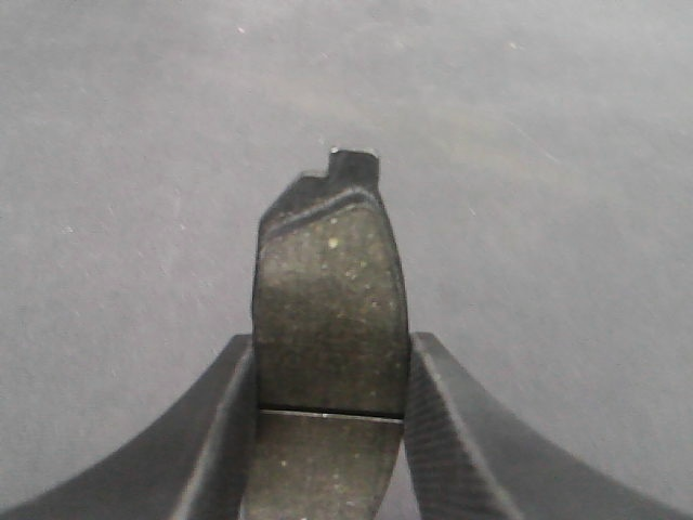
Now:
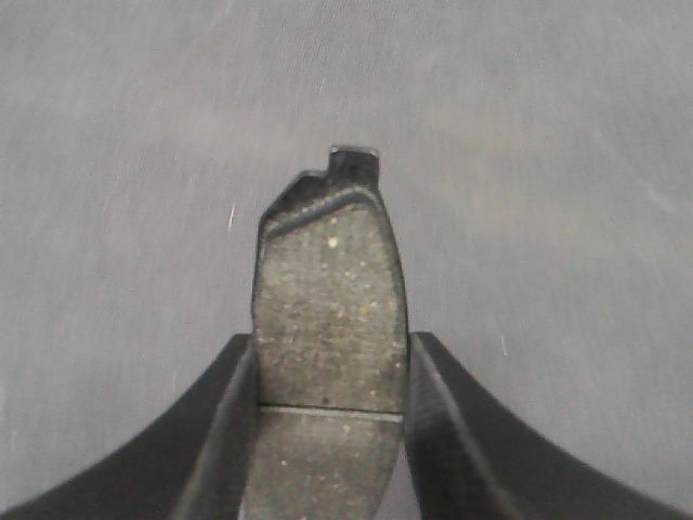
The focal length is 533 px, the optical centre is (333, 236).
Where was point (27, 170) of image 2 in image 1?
[215, 87]
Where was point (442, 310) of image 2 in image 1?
[442, 174]
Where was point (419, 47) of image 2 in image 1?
[429, 68]
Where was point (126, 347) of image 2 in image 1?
[263, 168]
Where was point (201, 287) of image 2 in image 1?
[309, 148]
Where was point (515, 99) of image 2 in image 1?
[479, 94]
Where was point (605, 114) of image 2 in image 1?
[524, 105]
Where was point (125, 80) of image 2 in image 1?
[273, 59]
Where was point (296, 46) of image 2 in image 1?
[365, 59]
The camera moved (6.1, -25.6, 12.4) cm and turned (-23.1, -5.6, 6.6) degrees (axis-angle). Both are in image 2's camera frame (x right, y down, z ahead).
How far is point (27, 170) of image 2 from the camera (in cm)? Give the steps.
Match in image 1: (215, 87)
Lens distortion: small
With the camera's turn undone = (215, 87) rotated by (23.1, 5.6, -6.6) degrees = (216, -168)
Parallax in y = -168 − 170 = -338 px
Pixels from centre = -168 − 236 = -404 px
Depth = (focal length × move down − pixels from centre × move ahead) / parallax = (533 × (-25.6) − (-404) × 12.4) / (-338) = (-13644.8 − (-5009.6)) / (-338) = -8635.2 / (-338) = 25.5 cm
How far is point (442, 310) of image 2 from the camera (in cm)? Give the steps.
Match in image 1: (442, 174)
Lens distortion: small
With the camera's turn undone = (442, 174) rotated by (23.1, 5.6, -6.6) degrees = (496, -92)
Parallax in y = -92 − 310 = -402 px
Pixels from centre = -92 − 236 = -328 px
Depth = (focal length × move down − pixels from centre × move ahead) / parallax = (533 × (-25.6) − (-328) × 12.4) / (-402) = (-13644.8 − (-4067.2)) / (-402) = -9577.6 / (-402) = 23.8 cm
